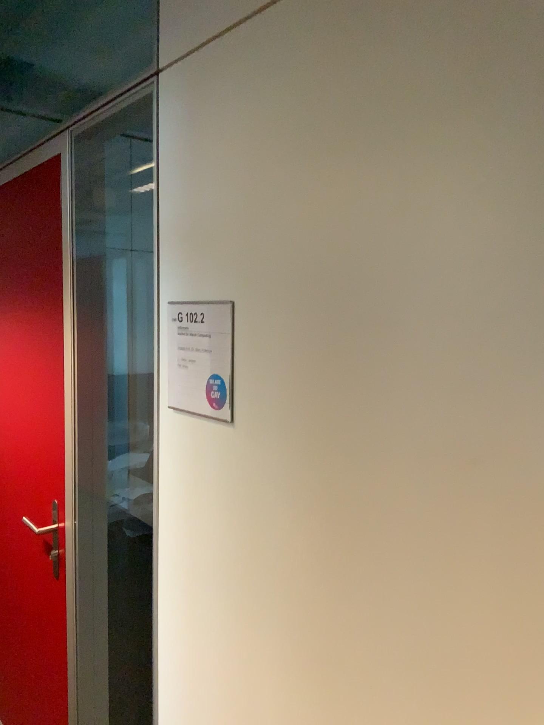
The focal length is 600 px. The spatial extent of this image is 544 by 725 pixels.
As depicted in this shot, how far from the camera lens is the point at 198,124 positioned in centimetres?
110

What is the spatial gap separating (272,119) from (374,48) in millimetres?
212

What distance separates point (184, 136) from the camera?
1143mm

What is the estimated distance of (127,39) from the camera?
3088mm

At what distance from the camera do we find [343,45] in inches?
32.1

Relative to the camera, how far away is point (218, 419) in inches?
42.4

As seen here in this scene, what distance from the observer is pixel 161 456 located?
1.24 meters

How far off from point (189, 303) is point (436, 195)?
0.56m

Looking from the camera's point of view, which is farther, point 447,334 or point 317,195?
point 317,195

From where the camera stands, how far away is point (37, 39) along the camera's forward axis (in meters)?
3.01

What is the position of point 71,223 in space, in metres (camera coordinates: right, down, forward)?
(-0.54, -0.35, 1.62)

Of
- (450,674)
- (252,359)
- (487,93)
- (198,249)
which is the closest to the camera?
(487,93)

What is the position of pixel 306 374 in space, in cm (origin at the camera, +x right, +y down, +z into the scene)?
(5, 3, 90)

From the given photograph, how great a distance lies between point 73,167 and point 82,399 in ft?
2.07

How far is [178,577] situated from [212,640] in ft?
0.46

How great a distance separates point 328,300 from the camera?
0.85m

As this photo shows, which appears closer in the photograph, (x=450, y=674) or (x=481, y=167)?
(x=481, y=167)

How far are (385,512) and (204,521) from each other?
0.45 meters

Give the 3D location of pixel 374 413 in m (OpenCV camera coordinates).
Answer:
(0.14, 0.08, 0.80)

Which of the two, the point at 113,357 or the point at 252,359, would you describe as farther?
the point at 113,357

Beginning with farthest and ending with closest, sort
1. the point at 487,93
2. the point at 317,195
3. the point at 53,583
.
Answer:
the point at 53,583 → the point at 317,195 → the point at 487,93

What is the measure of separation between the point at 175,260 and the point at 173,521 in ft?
1.70

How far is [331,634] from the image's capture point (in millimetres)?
871
